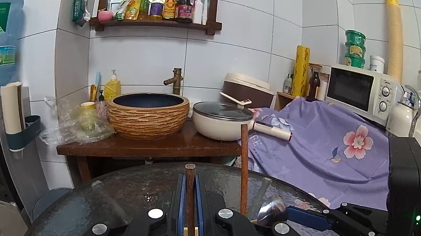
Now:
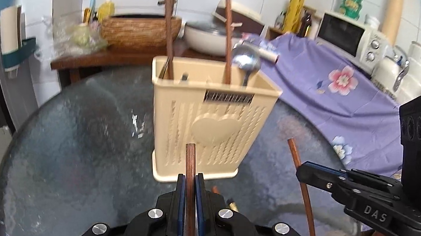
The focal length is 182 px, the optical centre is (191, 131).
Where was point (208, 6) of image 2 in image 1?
[215, 80]
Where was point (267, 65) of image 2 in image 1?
[281, 144]
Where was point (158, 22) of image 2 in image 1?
[164, 111]
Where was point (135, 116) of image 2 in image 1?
out of view
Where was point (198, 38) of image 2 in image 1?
[207, 124]
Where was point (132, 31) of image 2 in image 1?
[138, 121]
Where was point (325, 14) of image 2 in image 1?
[332, 69]
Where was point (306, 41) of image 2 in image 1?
[317, 104]
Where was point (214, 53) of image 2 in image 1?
[224, 139]
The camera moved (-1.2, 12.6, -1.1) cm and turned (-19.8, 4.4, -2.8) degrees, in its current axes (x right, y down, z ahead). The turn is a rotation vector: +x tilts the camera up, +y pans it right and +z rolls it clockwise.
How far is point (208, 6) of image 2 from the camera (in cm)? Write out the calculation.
Same point in image 1: (215, 80)
Lens distortion: too large to triangulate
Estimated depth ≈ 96.3 cm
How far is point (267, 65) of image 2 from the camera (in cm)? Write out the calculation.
Same point in image 1: (281, 144)
Lens distortion: too large to triangulate
Estimated depth ≈ 76.2 cm
